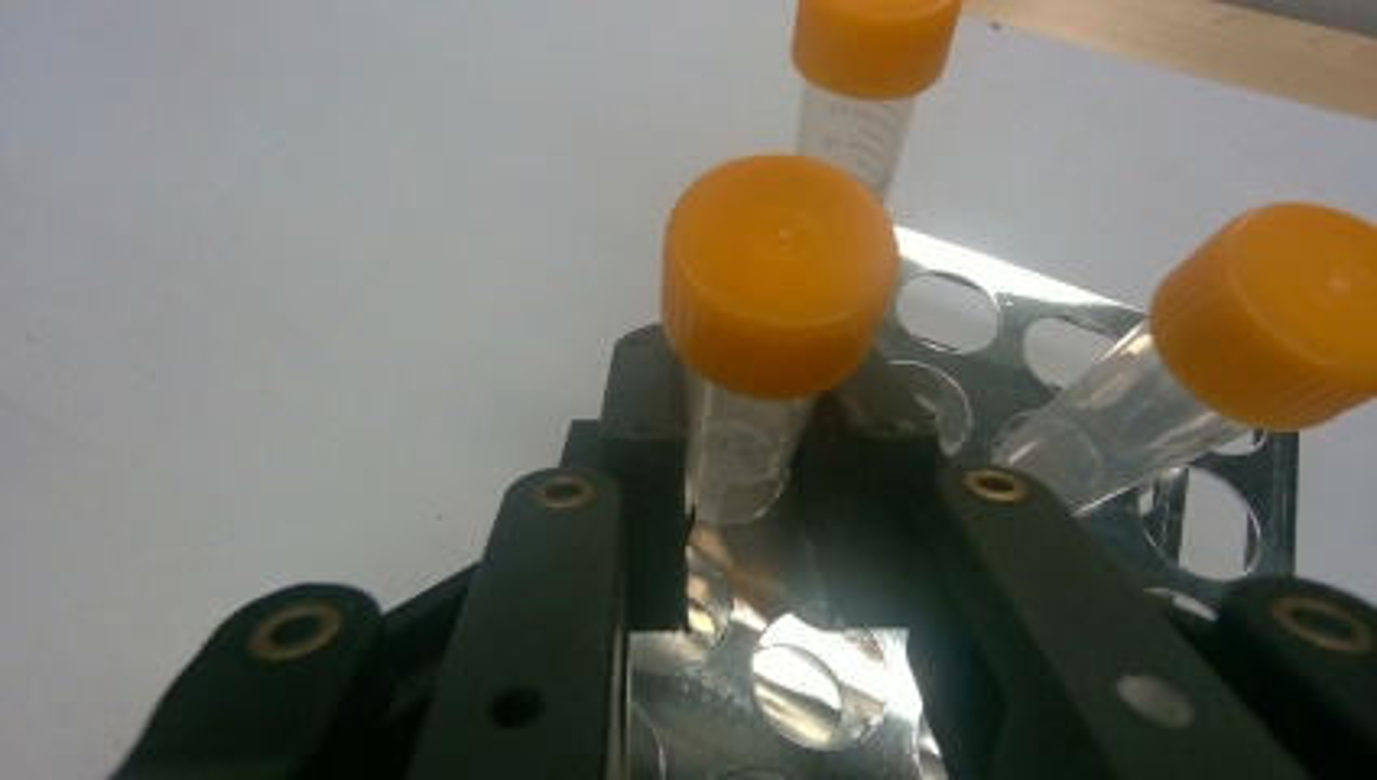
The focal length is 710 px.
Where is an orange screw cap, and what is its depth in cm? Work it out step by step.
Pixel: (871, 43)
Edges: (794, 50), (946, 50)
Size in pixels = 946 - 794 = 152 px
Real size: about 2.0 cm
Distance = focal length * real size / size in pixels = 710 * 2.0 / 152 = 9.3 cm
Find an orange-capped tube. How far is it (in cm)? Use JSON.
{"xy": [1245, 355], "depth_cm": 6.6}
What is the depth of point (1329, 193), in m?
0.26
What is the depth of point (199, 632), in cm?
16.8
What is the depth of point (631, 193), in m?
0.25
